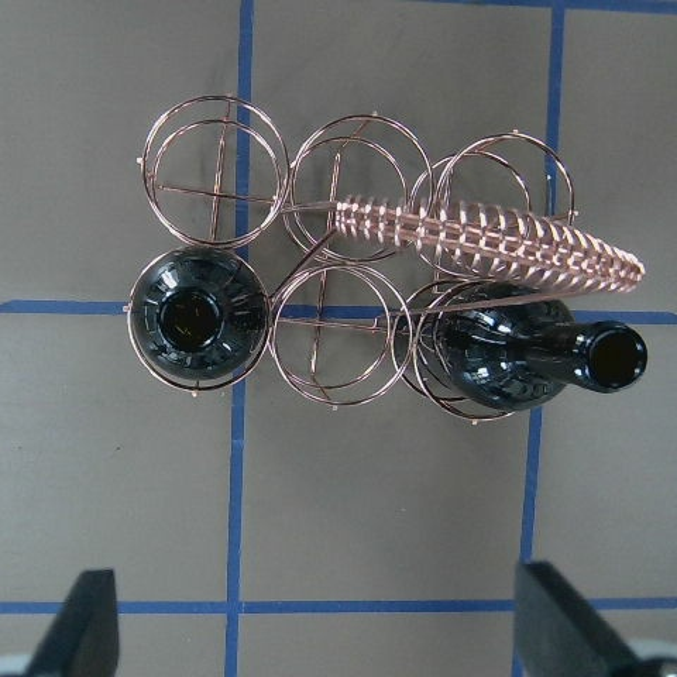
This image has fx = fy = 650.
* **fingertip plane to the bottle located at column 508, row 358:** 17.5 cm
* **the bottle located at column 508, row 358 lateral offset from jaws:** right 11.2 cm
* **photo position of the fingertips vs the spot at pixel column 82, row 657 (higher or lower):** higher
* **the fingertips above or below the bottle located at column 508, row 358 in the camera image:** below
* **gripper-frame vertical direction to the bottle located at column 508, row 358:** up
